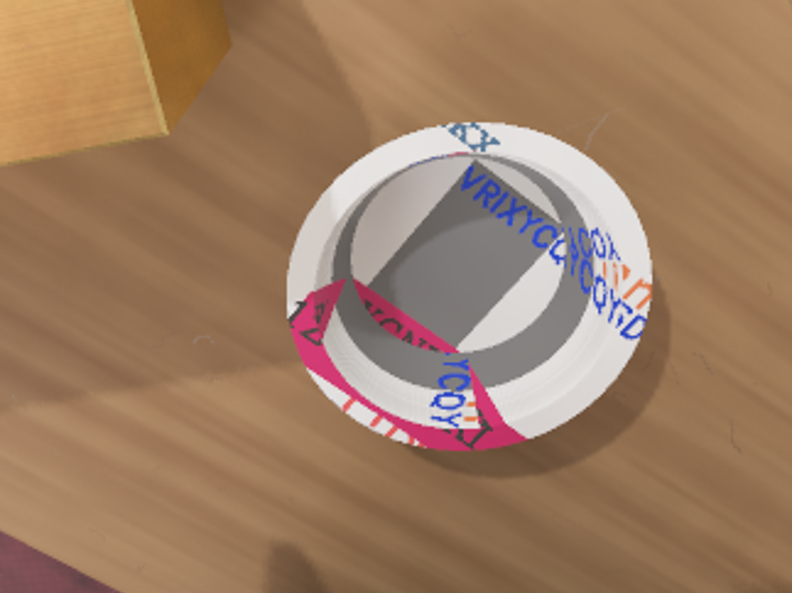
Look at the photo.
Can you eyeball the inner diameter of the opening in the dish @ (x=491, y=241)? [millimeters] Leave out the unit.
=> 46
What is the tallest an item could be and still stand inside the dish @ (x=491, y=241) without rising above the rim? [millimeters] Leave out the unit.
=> 15
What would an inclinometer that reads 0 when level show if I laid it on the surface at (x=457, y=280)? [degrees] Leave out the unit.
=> 0
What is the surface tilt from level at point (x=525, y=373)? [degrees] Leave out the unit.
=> 70
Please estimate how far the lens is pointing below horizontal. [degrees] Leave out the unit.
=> 64
